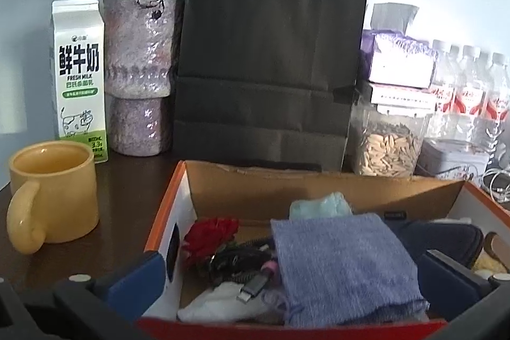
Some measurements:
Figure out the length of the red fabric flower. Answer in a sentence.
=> The longest side of the red fabric flower is approximately 47 mm.
